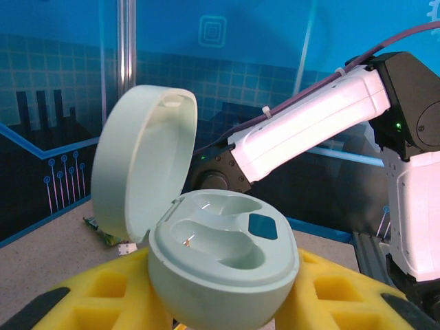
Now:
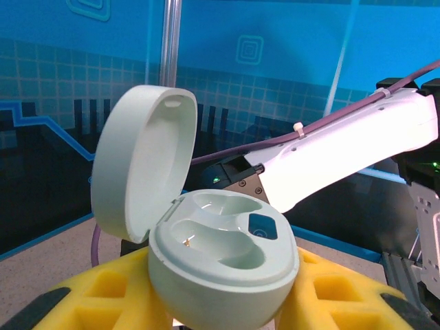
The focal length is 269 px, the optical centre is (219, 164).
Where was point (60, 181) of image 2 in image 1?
[8, 185]
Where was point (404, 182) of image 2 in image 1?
[371, 163]
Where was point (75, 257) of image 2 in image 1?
[32, 267]
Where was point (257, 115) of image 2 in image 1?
[224, 100]
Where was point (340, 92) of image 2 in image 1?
[307, 74]
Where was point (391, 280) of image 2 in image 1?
[361, 258]
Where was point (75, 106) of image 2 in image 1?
[19, 99]
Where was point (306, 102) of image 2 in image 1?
[274, 85]
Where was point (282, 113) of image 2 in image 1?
[250, 98]
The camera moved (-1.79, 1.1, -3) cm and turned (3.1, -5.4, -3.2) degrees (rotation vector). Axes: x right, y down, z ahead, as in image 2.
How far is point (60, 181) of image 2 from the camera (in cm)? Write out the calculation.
In image 1: (8, 185)
Lens distortion: small
Without the rotation = (8, 185) rotated by (-3.1, 5.4, 3.2) degrees = (44, 187)
Parallax in x = 44 - 60 = -16 px
Pixels from centre = 44 - 219 = -175 px
Depth = (focal length * move right - pixels from centre * move ahead) / parallax = (269 * (-1.79) - (-175) * (-3)) / (-16) = (-481.51 - 525) / (-16) = -1006.51 / (-16) = 62.9 cm
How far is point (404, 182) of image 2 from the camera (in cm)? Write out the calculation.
In image 1: (371, 163)
Lens distortion: small
Without the rotation = (371, 163) rotated by (-3.1, 5.4, 3.2) degrees = (406, 188)
Parallax in y = 188 - 182 = 6 px, too small to triangulate
Depth ≈ 66.2 cm
